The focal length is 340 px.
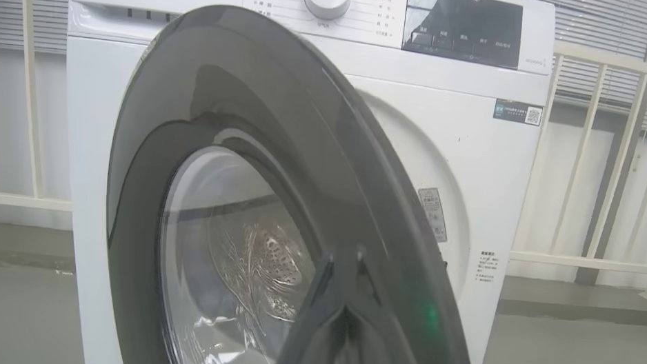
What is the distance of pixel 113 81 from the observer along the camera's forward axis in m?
0.381

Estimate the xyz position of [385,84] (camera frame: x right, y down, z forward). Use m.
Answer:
(0.071, -0.112, 0.393)

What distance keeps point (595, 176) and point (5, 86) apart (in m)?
2.045

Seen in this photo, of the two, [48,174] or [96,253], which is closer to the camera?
[96,253]

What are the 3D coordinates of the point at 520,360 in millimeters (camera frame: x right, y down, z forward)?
(568, 518, 920)

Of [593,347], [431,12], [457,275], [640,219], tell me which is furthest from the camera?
[640,219]

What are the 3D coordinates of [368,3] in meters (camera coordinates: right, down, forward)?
(0.051, -0.201, 0.387)

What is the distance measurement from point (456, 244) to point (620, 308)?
121.8cm

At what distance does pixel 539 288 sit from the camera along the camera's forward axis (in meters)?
1.272

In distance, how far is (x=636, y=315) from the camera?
112.8 cm

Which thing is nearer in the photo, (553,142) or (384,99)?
(384,99)

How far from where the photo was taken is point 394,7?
0.386 meters

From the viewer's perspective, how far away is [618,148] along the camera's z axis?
1.110 meters

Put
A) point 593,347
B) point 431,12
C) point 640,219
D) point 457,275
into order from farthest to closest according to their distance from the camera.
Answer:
point 640,219
point 593,347
point 457,275
point 431,12

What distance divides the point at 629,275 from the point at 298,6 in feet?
5.413

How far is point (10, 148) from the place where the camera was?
117.9cm

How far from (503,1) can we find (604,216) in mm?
1219

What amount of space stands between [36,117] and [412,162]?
1.254 metres

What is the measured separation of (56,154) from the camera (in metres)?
1.183

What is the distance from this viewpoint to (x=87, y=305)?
454mm

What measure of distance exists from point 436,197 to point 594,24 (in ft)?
3.599

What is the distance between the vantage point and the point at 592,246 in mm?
1232

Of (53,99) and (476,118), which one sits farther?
(53,99)
